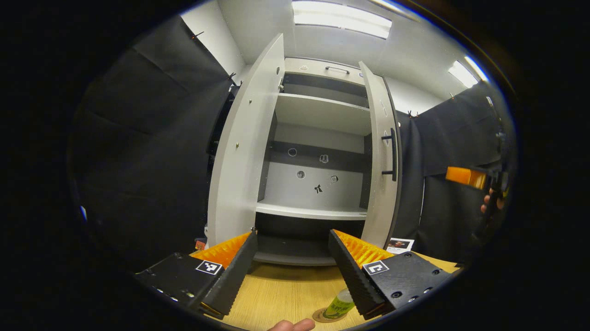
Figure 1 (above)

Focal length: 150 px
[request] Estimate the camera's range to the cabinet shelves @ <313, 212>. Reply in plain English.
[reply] Seen from the camera, the cabinet shelves @ <313, 212> lies at a depth of 463 mm.
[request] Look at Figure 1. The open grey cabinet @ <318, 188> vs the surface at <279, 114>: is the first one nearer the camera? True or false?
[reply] false
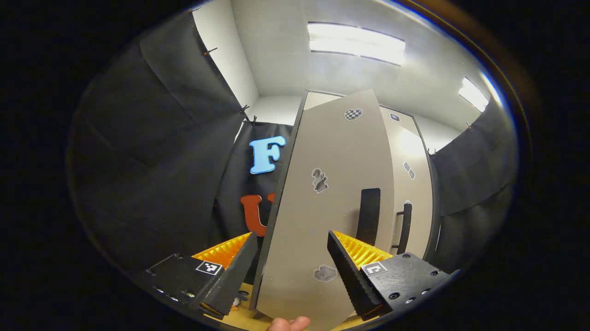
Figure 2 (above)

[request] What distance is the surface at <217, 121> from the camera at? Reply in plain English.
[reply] From the lens, the surface at <217, 121> is about 831 mm away.
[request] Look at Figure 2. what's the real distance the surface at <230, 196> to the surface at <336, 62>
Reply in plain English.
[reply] distance from the surface at <230, 196> to the surface at <336, 62> is roughly 1907 mm
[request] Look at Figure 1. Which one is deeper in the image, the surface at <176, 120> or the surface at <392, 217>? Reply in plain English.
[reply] As for the surface at <392, 217> and the surface at <176, 120>, the farther away is the surface at <176, 120>.
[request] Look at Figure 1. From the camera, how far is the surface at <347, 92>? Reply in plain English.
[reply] The surface at <347, 92> sits 588 mm from the camera.
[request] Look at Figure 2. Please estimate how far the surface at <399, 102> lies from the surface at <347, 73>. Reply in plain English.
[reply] Straight-line distance, the surface at <399, 102> to the surface at <347, 73>: 960 mm.
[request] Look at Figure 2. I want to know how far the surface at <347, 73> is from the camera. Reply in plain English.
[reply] The camera is separated from the surface at <347, 73> by 1420 mm.
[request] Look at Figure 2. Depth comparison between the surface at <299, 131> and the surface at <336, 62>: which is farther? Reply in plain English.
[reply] Of the two, the surface at <299, 131> and the surface at <336, 62>, the farther is the surface at <336, 62>.
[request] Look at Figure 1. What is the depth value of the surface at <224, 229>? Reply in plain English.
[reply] The camera sees the surface at <224, 229> at a depth of 182 mm.
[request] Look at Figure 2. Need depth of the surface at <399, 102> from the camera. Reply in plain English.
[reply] The depth of the surface at <399, 102> is 1646 mm.
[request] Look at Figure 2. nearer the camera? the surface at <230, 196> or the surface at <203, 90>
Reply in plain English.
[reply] Depth-wise, of the surface at <230, 196> and the surface at <203, 90>, the nearer is the surface at <203, 90>.
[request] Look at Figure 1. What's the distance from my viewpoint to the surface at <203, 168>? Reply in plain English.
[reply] The surface at <203, 168> sits 930 mm from the camera.
